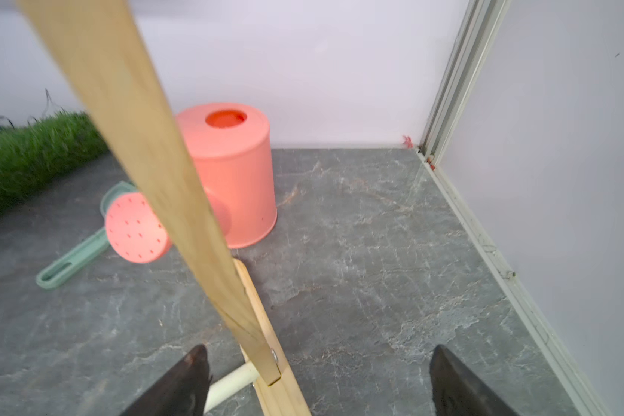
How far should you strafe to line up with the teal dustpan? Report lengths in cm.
left 26.9
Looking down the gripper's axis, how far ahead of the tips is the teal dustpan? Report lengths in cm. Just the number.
14.0
